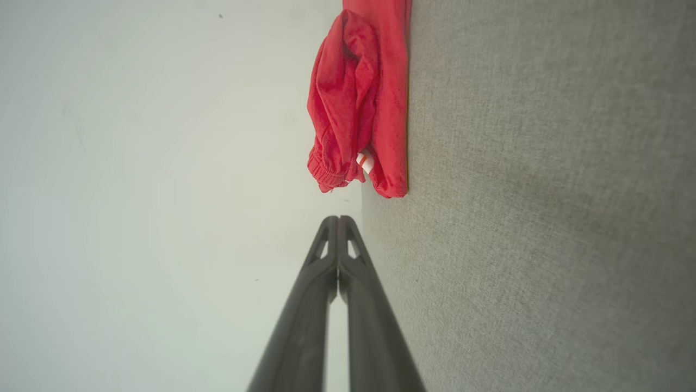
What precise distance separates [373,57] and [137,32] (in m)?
0.446

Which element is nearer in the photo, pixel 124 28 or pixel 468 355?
pixel 468 355

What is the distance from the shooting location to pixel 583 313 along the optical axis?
0.312ft

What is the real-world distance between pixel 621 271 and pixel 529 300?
0.135 feet

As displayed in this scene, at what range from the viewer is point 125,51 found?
1.395 ft

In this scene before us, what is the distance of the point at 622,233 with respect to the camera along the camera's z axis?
0.266ft

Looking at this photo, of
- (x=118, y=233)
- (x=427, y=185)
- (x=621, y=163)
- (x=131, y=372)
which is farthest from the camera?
(x=131, y=372)

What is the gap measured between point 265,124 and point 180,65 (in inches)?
6.55

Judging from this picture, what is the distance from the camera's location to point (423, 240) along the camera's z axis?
197mm

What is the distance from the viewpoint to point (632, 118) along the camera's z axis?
0.246 feet

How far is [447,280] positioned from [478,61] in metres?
0.128

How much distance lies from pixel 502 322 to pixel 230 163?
20.22 inches

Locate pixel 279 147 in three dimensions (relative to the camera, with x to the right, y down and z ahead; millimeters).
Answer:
(-134, -95, 529)

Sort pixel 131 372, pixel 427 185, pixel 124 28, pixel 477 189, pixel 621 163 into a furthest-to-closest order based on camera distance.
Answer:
pixel 131 372 → pixel 124 28 → pixel 427 185 → pixel 477 189 → pixel 621 163

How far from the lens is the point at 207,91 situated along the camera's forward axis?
0.467 metres

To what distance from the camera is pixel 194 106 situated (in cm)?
47.3

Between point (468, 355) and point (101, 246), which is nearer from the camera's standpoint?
point (468, 355)

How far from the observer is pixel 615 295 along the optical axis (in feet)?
0.278

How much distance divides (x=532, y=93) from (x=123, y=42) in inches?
22.88

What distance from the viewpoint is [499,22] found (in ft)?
0.394

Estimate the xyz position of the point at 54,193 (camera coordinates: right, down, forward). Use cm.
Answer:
(-57.2, -0.6, 49.5)

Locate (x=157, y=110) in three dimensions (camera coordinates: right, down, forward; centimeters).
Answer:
(-33.7, -15.1, 46.8)
